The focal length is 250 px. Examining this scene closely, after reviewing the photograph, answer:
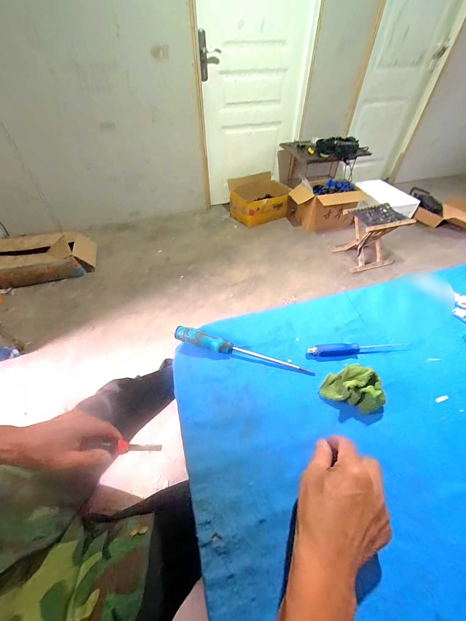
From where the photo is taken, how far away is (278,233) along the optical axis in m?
1.856

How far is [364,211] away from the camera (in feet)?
4.911

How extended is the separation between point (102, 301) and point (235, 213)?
1.177m

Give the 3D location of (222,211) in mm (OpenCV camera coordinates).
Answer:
(-85, -807, 2008)

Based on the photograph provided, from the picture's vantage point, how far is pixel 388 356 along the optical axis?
43.9cm

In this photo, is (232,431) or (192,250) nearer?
(232,431)

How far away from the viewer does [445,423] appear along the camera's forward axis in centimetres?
36.4

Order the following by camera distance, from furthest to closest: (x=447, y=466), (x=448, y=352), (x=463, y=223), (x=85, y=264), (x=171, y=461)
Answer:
(x=463, y=223), (x=85, y=264), (x=171, y=461), (x=448, y=352), (x=447, y=466)

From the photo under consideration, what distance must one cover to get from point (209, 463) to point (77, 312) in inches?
53.93

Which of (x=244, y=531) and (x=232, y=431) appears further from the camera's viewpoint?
(x=232, y=431)

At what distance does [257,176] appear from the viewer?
81.74 inches

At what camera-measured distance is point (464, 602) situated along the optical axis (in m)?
0.246

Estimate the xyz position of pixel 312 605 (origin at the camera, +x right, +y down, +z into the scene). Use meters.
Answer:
(0.063, 0.236, 0.196)

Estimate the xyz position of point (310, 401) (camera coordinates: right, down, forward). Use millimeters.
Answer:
(122, 142, 385)

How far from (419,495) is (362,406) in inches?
4.54

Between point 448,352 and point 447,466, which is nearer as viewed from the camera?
point 447,466

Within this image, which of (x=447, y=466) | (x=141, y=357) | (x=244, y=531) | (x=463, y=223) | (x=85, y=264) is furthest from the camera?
(x=463, y=223)

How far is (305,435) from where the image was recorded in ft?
1.156

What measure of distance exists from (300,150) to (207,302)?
1.445 m

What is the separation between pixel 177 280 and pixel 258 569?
1404mm

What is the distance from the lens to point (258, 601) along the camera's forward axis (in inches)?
9.75

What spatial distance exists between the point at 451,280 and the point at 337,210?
1370mm

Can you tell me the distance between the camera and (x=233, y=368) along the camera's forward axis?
1.394 feet
